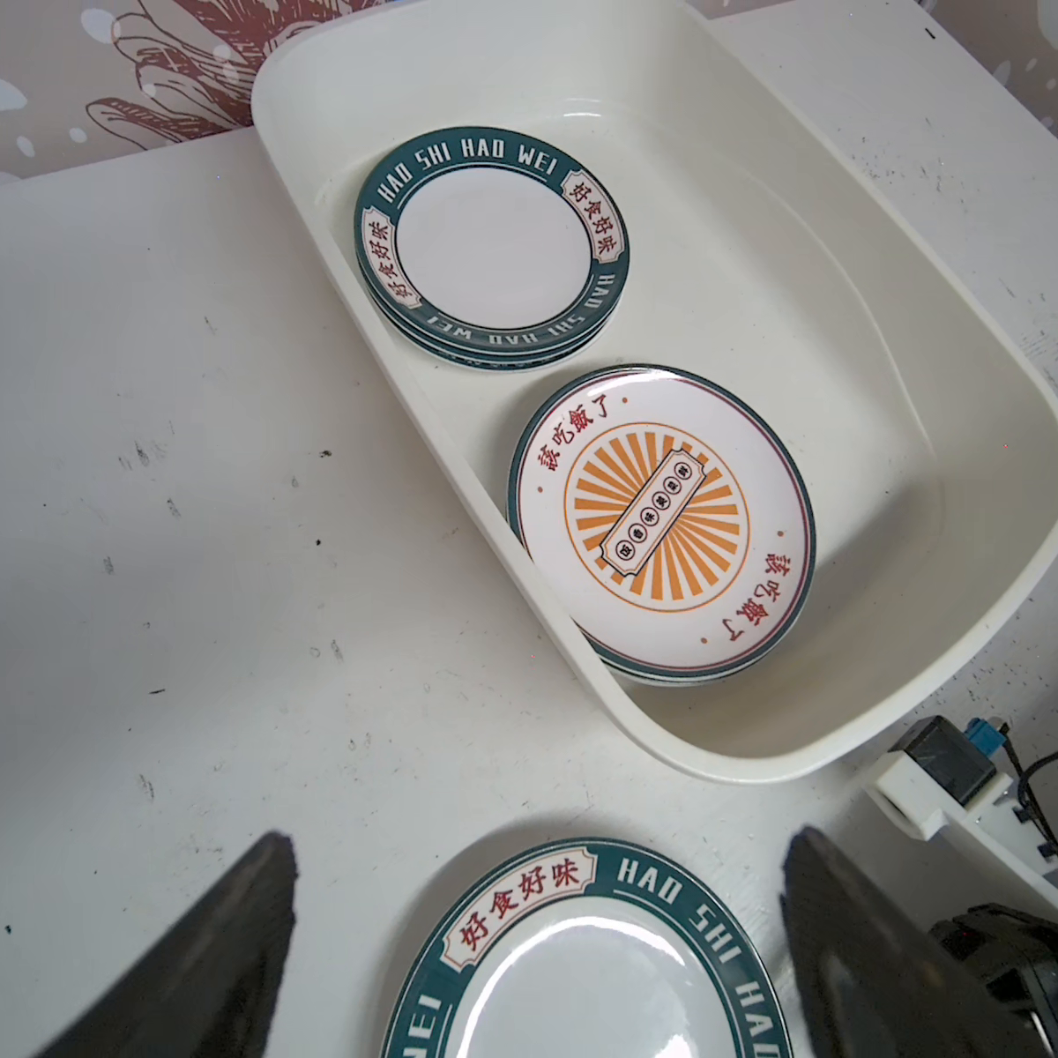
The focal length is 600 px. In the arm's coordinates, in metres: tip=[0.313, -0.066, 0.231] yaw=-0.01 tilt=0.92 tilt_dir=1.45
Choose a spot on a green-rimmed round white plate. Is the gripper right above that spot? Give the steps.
Green-rimmed round white plate: pixel (585, 957)
Going straight down, the gripper lands at: (469, 831)
Gap right in the image ≈ 0.055 m
Gap up in the image ≈ -0.048 m
Image right, in the arm's axes = (cos(yaw), sin(yaw)) = (cos(-0.01), sin(-0.01)) = (1.000, -0.010)
Image up, in the arm's axes = (-sin(yaw), cos(yaw)) = (0.010, 1.000)
Move = gap right × image right + gap up × image up = 0.055 × (1.000, -0.010) + (-0.048) × (0.010, 1.000) = (0.055, -0.049) m
Goal = tip + move = (0.313, -0.066) + (0.055, -0.049) = (0.368, -0.115) m
Distance to move = √(0.055² + (-0.049)²) = 0.074 m
Lined up (within 0.02 m)? 0.074 ≥ 0.02, so no
